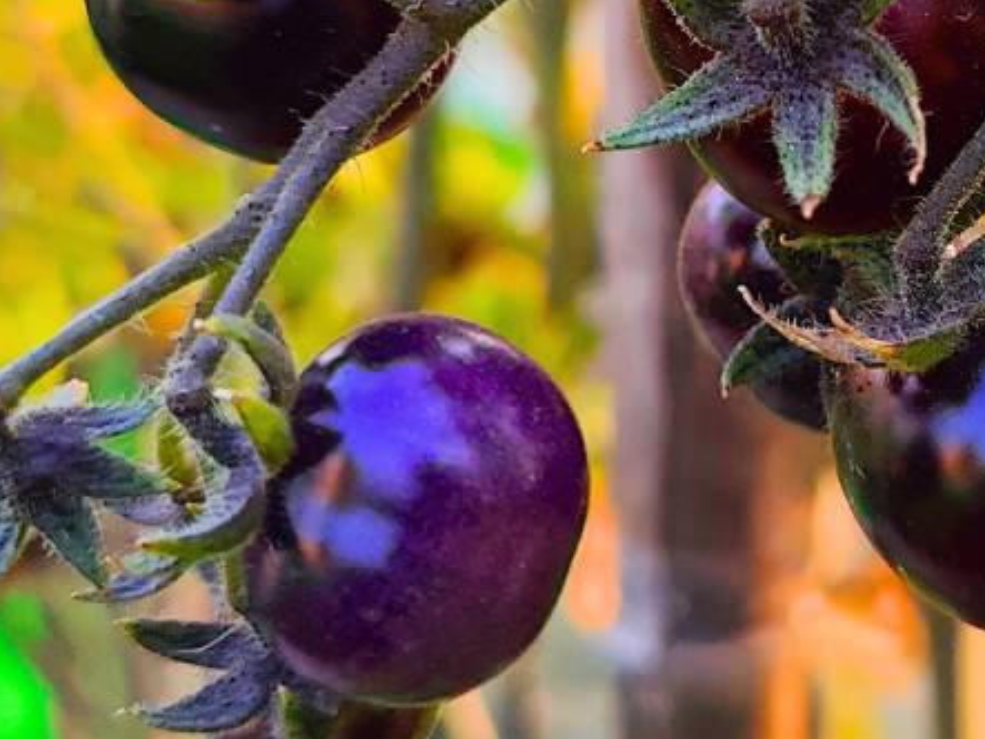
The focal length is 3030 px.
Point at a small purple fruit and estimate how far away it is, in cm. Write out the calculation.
Pixel: (419, 510)
Edges: (356, 697), (476, 323)
Apparent span = √((476 − 356)² + (697 − 323)²) = 393 px
Physical span ≈ 2.7 cm
Distance = focal length × physical span / apparent span = 3030 × 2.7 / 393 = 20.8 cm
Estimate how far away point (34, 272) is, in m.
0.49
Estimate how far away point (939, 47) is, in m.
0.21
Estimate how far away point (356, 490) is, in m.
0.21
